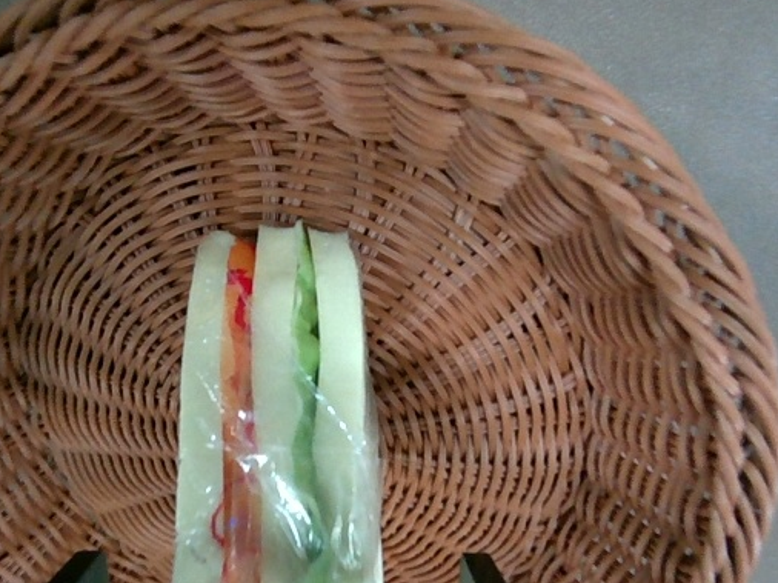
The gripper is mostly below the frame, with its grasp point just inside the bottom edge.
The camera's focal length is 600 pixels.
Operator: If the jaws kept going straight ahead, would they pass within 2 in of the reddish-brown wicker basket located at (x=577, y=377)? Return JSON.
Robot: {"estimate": false}
